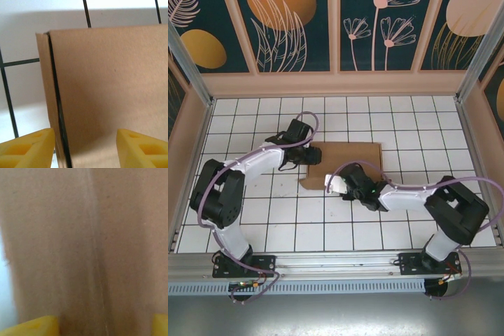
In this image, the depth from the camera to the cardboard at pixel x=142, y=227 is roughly 10.4 cm.
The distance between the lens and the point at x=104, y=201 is 9.3 cm.
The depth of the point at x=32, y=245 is 10.0 cm.
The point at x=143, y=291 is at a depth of 10.6 cm.
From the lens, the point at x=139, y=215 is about 10.3 cm away.
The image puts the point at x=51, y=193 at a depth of 9.4 cm.
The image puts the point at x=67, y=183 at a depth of 9.2 cm.
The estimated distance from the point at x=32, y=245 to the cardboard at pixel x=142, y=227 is 5.5 cm.
